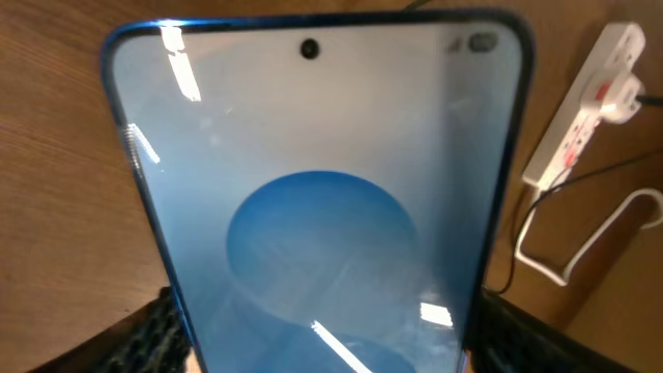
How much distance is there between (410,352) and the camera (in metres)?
0.085

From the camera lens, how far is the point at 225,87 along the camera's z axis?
0.198ft

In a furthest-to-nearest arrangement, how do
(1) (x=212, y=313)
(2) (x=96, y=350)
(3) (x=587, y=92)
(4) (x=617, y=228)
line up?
1. (4) (x=617, y=228)
2. (3) (x=587, y=92)
3. (1) (x=212, y=313)
4. (2) (x=96, y=350)

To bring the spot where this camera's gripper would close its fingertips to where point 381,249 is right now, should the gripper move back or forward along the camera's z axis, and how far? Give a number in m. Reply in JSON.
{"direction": "back", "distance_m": 0.021}

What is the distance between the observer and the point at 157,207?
0.070 metres

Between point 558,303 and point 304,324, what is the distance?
2.509 ft

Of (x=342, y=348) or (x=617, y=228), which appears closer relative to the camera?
(x=342, y=348)

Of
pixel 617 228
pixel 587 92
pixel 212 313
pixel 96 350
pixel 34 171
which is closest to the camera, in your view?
pixel 96 350

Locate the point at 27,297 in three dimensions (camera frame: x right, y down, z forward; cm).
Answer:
(-21.8, 7.9, 23.8)

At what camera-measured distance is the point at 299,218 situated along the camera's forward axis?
0.233 feet

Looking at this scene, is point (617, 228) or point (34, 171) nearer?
point (34, 171)

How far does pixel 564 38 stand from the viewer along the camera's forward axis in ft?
1.235

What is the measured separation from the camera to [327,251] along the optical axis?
0.244 feet

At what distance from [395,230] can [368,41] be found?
0.124ft

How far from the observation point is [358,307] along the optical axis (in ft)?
0.262

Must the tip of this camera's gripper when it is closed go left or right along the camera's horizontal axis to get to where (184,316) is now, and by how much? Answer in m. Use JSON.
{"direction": "left", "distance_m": 0.038}

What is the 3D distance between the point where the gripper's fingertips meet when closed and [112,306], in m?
0.253

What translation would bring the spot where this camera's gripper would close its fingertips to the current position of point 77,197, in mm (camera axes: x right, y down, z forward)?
(-173, -27, 132)

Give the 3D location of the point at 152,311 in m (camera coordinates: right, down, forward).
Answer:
(-0.041, 0.029, 0.077)

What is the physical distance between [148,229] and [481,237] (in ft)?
0.834

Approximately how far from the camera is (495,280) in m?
0.513

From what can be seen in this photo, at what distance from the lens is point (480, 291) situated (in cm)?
8.0

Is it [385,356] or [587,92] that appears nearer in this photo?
[385,356]

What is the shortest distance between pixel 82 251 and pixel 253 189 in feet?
0.801

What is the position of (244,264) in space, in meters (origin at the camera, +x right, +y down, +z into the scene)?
(-0.020, 0.017, 0.076)

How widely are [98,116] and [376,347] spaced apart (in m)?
0.225

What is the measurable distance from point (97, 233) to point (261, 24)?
25.1 centimetres
